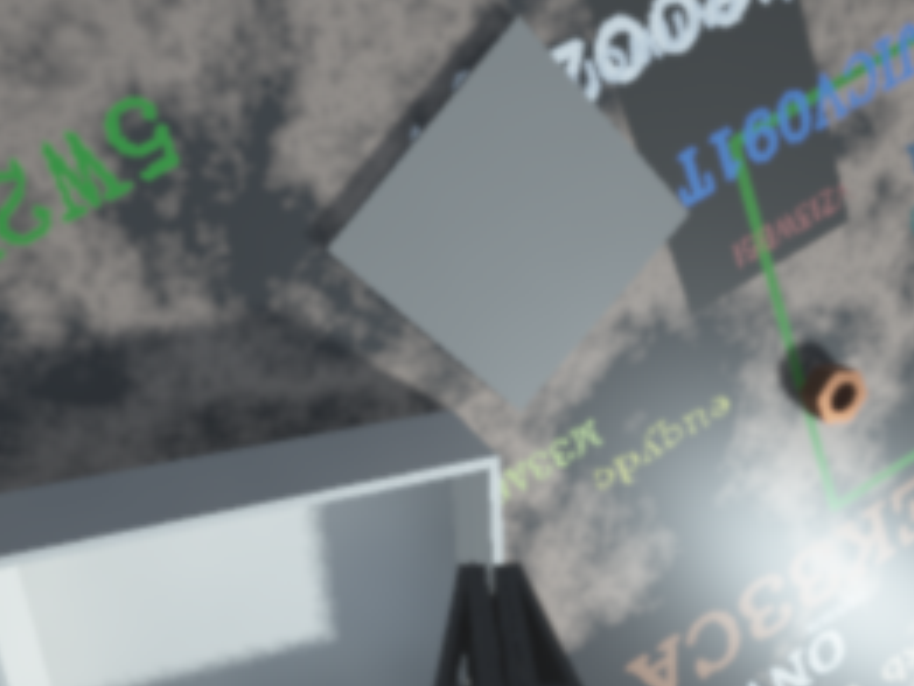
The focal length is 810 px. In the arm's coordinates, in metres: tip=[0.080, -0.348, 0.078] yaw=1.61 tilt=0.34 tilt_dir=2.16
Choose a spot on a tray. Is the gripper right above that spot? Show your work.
Tray: at (225, 631)
Where the gripper would land: (339, 381)
Offset right in the picture: about -0.041 m
Offset up in the picture: about -0.078 m
Picture right, in the arm's axes = (cos(yaw), sin(yaw)) = (cos(1.61), sin(1.61)) = (-0.039, 0.999)
Picture up, in the arm's axes = (-sin(yaw), cos(yaw)) = (-0.999, -0.039)
Move = offset right * picture right + offset up * picture up = -0.041 * (-0.039, 0.999) + (-0.078) * (-0.999, -0.039) = (0.080, -0.038) m
Goal = tip + move = (0.080, -0.348) + (0.080, -0.038) = (0.160, -0.386) m
Distance to move = sqrt(0.080^2 + (-0.038)^2) = 0.089 m
Lined up (within 0.02 m)? 0.089 >= 0.02, so no
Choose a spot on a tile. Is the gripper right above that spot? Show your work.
Tile: at (509, 218)
Where the gripper would land: (339, 381)
Offset right in the picture: about 0.053 m
Offset up in the picture: about 0.047 m
Picture right, in the arm's axes = (cos(yaw), sin(yaw)) = (cos(1.61), sin(1.61)) = (-0.039, 0.999)
Picture up, in the arm's axes = (-sin(yaw), cos(yaw)) = (-0.999, -0.039)
Move = offset right * picture right + offset up * picture up = 0.053 * (-0.039, 0.999) + 0.047 * (-0.999, -0.039) = (-0.049, 0.051) m
Goal = tip + move = (0.080, -0.348) + (-0.049, 0.051) = (0.031, -0.297) m
Distance to move = sqrt((-0.049)^2 + 0.051^2) = 0.071 m
Lined up (within 0.02 m)? 0.071 >= 0.02, so no
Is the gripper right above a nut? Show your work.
Nut: at (838, 397)
Where the gripper would land: (339, 381)
Offset right in the picture: about 0.189 m
Offset up in the picture: about -0.026 m
Picture right, in the arm's axes = (cos(yaw), sin(yaw)) = (cos(1.61), sin(1.61)) = (-0.039, 0.999)
Picture up, in the arm's axes = (-sin(yaw), cos(yaw)) = (-0.999, -0.039)
Move = offset right * picture right + offset up * picture up = 0.189 * (-0.039, 0.999) + (-0.026) * (-0.999, -0.039) = (0.019, 0.190) m
Goal = tip + move = (0.080, -0.348) + (0.019, 0.190) = (0.099, -0.158) m
Distance to move = sqrt(0.019^2 + 0.190^2) = 0.191 m
Lined up (within 0.02 m)? 0.191 >= 0.02, so no
